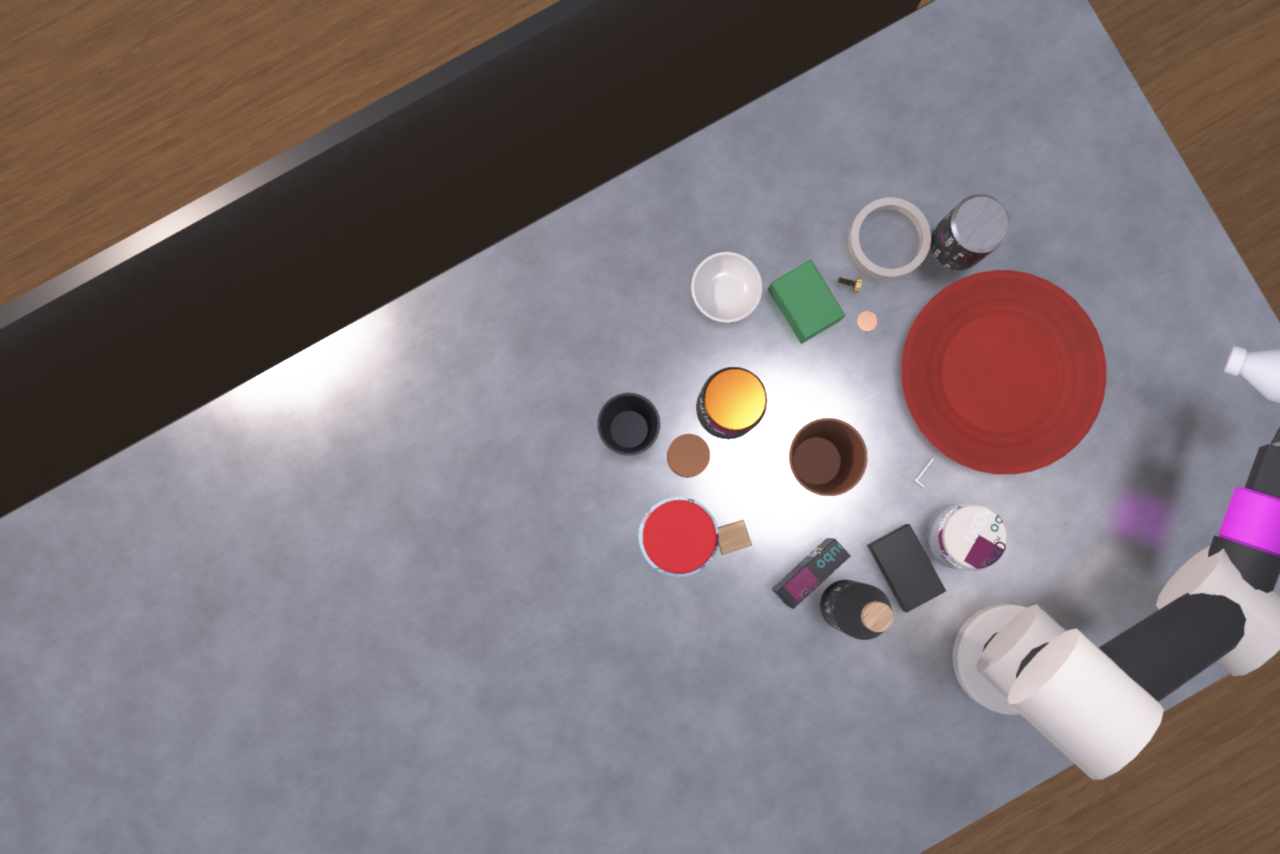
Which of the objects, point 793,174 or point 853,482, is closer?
point 853,482

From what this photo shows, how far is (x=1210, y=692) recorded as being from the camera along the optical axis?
8.403 feet

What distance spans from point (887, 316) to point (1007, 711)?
477 mm

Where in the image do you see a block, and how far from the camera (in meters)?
(806,301), 1.703 meters

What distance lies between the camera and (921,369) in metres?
1.736

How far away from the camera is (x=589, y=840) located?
1.709m

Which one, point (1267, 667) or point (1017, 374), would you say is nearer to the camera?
point (1017, 374)

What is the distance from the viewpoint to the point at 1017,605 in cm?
170.7

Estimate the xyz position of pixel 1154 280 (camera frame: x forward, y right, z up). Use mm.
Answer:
(1757, 612, 174)

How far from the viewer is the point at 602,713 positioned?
1.719 meters

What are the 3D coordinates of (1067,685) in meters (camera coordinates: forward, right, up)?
(1.340, 0.387, -0.234)

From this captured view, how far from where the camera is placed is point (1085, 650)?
4.446 ft

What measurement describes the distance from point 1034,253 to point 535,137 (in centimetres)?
64.1

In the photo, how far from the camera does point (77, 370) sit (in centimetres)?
179.3

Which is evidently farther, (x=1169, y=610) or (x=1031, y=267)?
(x=1031, y=267)

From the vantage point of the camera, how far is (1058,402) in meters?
1.741

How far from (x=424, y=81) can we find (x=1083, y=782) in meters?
1.717

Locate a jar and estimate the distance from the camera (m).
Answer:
(966,536), 1.640 m

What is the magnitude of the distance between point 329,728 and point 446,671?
0.150 metres
